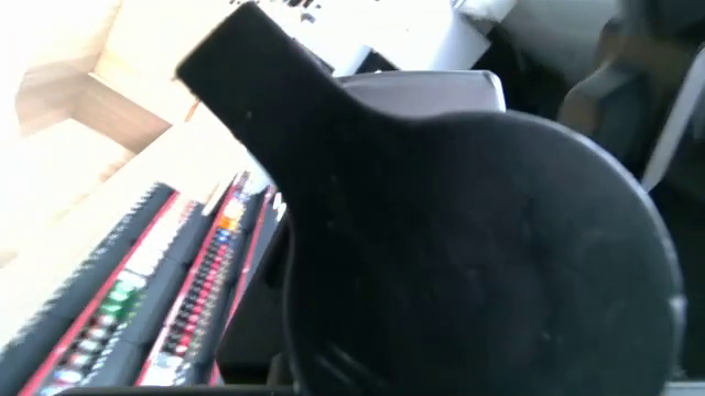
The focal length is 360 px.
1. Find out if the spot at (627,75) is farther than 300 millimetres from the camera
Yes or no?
No
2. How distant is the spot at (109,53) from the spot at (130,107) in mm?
About 141 millimetres.
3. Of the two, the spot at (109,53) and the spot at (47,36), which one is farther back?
That would be the spot at (109,53).
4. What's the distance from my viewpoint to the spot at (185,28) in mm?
927 millimetres or so.
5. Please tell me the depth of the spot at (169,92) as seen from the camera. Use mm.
Estimated at 1000 millimetres.
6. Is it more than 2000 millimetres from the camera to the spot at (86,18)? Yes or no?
No
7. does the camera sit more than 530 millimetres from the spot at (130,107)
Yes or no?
Yes
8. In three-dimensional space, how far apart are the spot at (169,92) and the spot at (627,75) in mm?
About 1076 millimetres apart.
